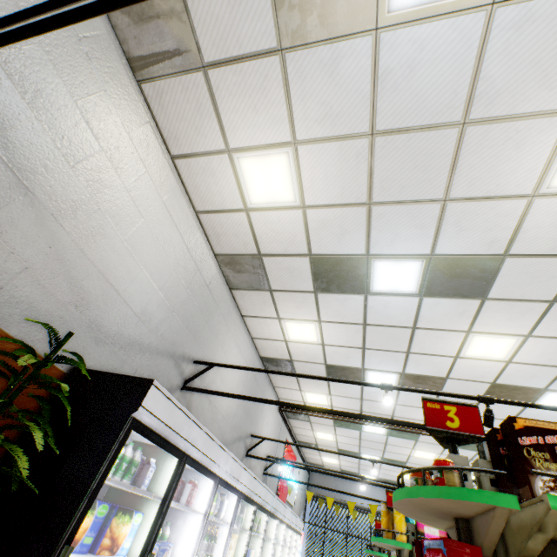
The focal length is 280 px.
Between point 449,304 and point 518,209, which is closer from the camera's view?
point 518,209

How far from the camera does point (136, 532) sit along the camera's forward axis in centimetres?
244

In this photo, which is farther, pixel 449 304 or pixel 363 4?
pixel 449 304

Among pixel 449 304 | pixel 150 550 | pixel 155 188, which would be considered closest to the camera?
pixel 150 550

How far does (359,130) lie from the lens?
10.2 feet

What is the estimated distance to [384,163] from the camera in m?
3.30

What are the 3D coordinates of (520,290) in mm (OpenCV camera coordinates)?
(3581, 174, 4129)

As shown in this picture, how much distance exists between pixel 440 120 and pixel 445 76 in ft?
1.27

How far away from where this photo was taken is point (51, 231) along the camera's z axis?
7.97ft

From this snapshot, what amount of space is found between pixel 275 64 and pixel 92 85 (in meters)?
1.83

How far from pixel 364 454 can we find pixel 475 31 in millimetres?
13310

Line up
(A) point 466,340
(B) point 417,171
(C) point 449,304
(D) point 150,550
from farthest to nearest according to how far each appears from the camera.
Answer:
(A) point 466,340 > (C) point 449,304 > (B) point 417,171 > (D) point 150,550

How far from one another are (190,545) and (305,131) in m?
4.87

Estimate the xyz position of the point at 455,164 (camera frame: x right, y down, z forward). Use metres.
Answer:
(1.99, -1.29, 3.13)

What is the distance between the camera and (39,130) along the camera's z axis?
232 cm

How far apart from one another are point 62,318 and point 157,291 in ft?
4.04

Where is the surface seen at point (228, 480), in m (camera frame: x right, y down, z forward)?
(-0.69, 2.78, 3.83)

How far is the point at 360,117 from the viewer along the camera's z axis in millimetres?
3016

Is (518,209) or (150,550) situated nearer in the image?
(150,550)

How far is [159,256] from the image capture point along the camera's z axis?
147 inches

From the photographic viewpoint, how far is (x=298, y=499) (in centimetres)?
1311

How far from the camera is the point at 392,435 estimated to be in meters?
9.37

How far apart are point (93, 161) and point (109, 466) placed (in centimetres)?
271
